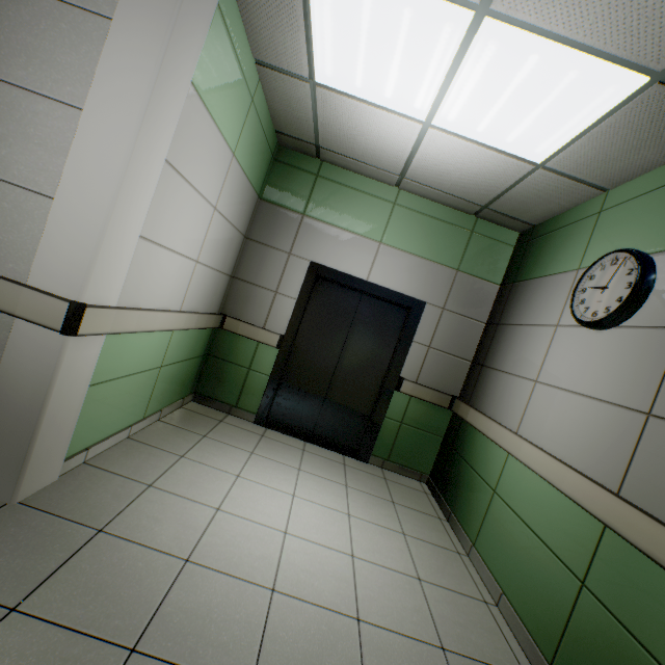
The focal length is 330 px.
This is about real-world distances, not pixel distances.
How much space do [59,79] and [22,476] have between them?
6.91 ft

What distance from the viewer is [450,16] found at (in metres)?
1.81

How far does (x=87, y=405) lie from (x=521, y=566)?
3.11 m

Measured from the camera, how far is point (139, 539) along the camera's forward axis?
1.85m

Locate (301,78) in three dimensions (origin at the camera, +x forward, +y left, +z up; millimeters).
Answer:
(2736, 252, 2091)

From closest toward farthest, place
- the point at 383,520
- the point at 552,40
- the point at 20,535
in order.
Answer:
the point at 20,535 → the point at 552,40 → the point at 383,520

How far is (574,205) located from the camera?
311 centimetres

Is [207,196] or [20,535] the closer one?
[20,535]

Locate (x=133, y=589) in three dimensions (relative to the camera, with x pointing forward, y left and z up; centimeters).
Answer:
(157, 94, -121)

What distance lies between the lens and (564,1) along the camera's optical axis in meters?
1.56

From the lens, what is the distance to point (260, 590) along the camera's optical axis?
1.80 metres

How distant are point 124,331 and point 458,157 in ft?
10.1

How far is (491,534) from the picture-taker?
8.79 feet

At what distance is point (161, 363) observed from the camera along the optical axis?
9.78 ft

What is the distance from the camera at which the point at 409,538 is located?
9.21 feet

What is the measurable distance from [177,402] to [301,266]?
2.10 m

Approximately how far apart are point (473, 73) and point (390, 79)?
1.93 feet

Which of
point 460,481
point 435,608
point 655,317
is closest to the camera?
point 655,317

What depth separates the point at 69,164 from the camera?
1727 mm

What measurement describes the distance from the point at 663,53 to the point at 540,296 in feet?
6.16

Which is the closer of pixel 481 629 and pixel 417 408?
pixel 481 629

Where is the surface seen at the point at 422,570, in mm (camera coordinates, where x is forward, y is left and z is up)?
(2449, -662, -1757)

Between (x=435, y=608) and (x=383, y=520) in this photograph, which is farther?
(x=383, y=520)
